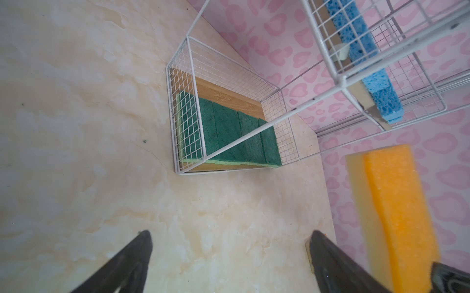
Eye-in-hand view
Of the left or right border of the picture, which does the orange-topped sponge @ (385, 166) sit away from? Left
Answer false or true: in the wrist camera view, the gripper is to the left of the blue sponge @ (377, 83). True
